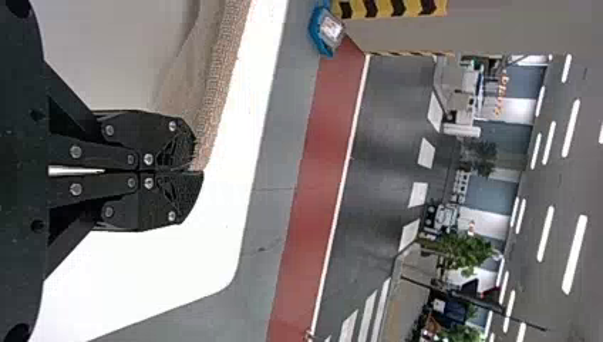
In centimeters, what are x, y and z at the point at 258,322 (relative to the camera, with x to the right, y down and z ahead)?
(-35.3, 112.3, 225.8)

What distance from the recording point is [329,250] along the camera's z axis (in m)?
3.17

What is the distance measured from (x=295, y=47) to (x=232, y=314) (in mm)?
1757

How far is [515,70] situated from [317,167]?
1218.7 centimetres

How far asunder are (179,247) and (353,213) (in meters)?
3.22

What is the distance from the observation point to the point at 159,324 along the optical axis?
4.836 ft

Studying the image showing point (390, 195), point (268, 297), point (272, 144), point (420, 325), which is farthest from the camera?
point (420, 325)

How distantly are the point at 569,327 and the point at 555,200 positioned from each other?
3.32 metres

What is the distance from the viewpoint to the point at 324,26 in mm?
2083

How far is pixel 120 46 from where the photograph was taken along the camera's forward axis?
352 millimetres

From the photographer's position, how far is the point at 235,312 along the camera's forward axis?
199.0 centimetres

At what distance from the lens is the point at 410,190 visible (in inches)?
244.15

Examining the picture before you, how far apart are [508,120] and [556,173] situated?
532.9cm

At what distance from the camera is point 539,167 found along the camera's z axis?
9.29m

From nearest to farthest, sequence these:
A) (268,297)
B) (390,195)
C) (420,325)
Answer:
(268,297), (390,195), (420,325)

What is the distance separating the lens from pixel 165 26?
0.39 meters

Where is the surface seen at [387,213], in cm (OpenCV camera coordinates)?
(130.6, 69.5, 495.5)

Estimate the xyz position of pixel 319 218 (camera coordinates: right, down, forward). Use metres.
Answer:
(0.119, 0.445, 2.811)

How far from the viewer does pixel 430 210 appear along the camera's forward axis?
8900 mm

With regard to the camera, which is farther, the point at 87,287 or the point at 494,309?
the point at 494,309

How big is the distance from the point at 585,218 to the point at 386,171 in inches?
129.67

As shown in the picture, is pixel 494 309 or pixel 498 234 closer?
pixel 494 309
